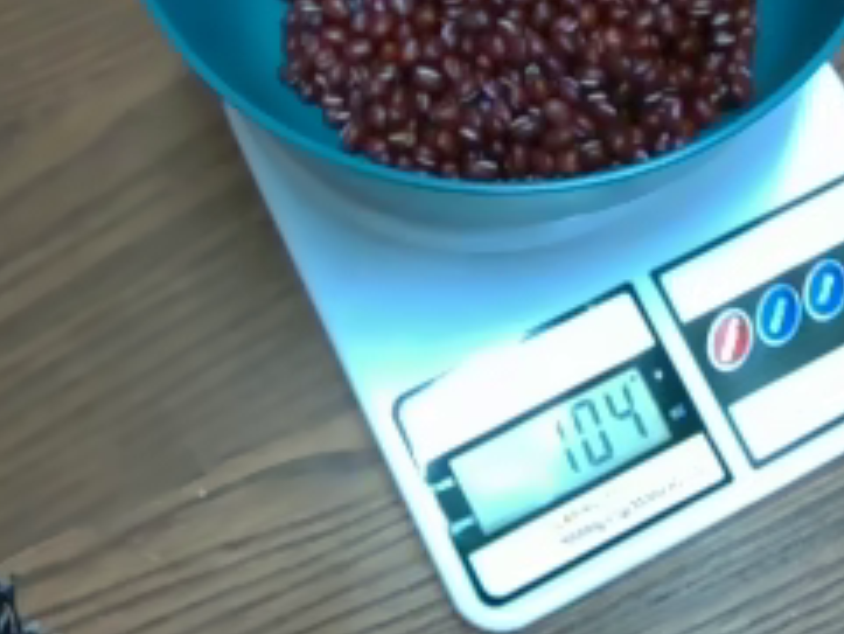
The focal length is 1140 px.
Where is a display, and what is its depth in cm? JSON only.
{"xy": [600, 429], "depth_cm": 28.6}
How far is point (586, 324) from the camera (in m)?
0.29
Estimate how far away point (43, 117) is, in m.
0.33
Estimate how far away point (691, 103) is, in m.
0.28
